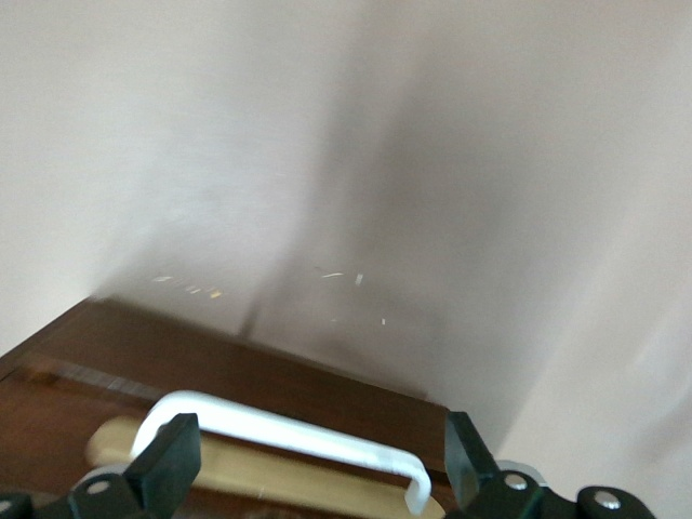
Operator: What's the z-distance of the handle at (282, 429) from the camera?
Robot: 21.9 centimeters.
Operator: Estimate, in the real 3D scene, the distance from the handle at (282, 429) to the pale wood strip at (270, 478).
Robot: 2.6 centimeters.
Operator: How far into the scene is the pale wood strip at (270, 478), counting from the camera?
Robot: 21.7 centimeters.
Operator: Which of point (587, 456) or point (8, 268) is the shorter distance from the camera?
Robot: Point (8, 268).
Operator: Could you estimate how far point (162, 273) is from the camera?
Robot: 34.2 centimeters.
